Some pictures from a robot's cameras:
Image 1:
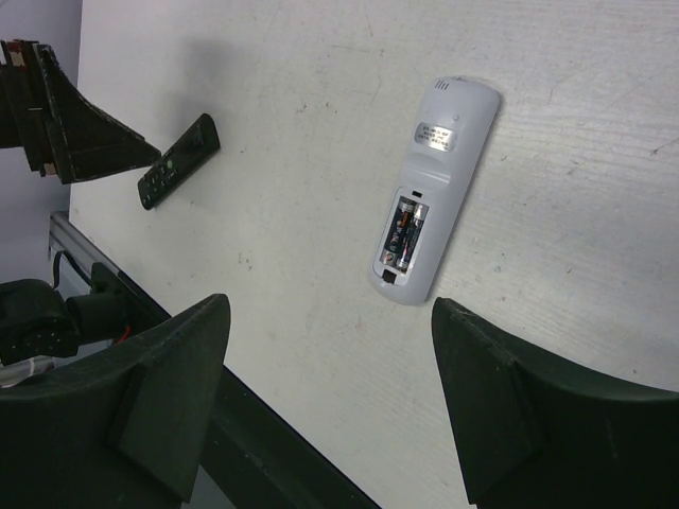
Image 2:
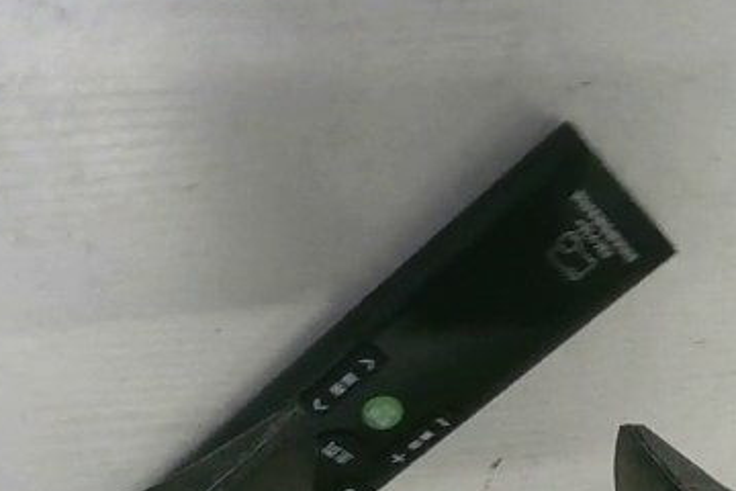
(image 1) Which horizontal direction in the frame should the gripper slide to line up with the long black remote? left
